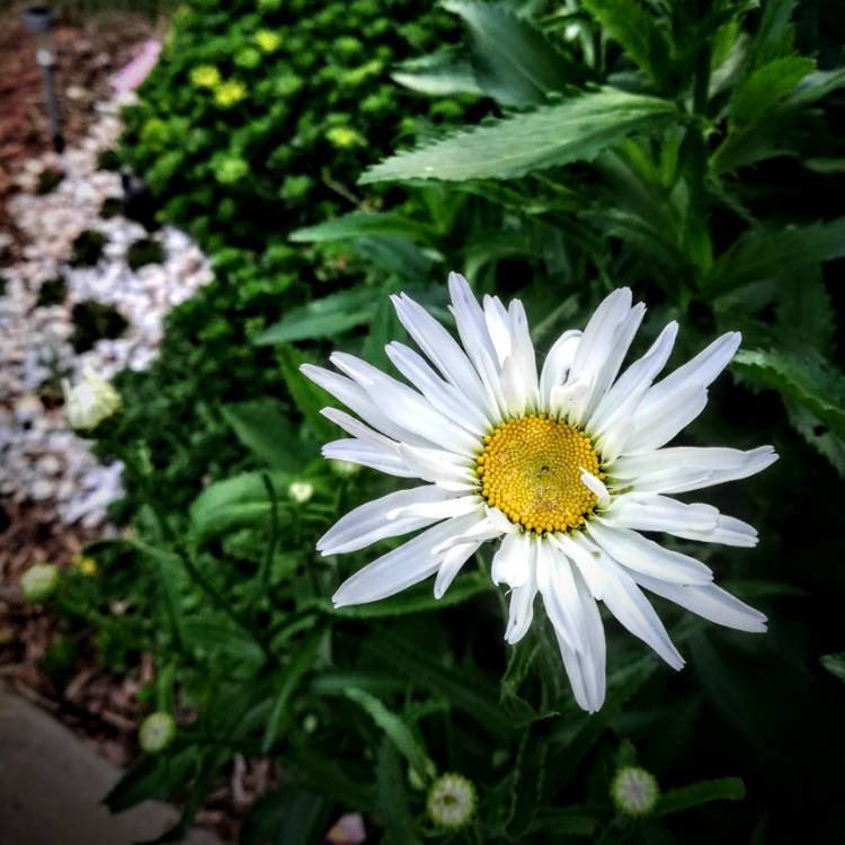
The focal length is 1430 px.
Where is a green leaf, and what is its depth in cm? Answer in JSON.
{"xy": [532, 140], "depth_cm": 32.9}
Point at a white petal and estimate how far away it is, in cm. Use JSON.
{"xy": [691, 468], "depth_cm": 27.2}
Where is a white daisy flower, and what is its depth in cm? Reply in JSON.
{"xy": [539, 472], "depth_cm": 29.3}
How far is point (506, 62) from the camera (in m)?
0.379
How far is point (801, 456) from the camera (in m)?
0.399
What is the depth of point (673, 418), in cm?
27.7
